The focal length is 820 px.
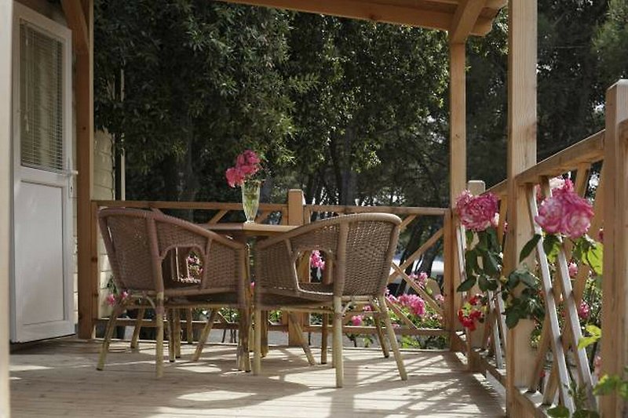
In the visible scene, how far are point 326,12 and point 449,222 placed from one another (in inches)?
62.9

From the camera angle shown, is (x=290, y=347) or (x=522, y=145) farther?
(x=290, y=347)

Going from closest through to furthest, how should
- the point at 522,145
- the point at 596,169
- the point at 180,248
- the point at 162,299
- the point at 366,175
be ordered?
the point at 522,145
the point at 162,299
the point at 180,248
the point at 596,169
the point at 366,175

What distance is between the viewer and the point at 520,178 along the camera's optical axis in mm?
3039

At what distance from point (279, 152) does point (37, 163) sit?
329cm

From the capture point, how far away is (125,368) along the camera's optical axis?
4.25 meters

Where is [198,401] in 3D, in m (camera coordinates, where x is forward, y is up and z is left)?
(3.44, -0.81, 0.48)

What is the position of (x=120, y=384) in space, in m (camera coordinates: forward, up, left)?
(3.79, -0.82, 0.90)

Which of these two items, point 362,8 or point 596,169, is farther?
point 596,169

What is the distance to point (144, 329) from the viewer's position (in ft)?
29.4

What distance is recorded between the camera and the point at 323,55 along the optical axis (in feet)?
30.0

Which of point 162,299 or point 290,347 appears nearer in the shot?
point 162,299

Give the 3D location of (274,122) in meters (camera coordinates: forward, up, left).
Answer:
(7.50, 0.79, 0.36)

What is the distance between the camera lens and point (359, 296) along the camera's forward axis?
158 inches

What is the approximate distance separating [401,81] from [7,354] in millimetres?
8730

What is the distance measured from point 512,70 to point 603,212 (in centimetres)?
110

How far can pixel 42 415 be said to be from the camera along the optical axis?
314 cm

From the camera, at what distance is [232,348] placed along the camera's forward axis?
5.21 metres

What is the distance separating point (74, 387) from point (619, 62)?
9900 mm

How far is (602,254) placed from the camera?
2109 mm

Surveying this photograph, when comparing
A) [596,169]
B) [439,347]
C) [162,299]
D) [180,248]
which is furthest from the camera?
[596,169]

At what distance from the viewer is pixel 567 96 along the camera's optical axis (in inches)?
536

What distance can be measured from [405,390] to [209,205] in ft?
7.47
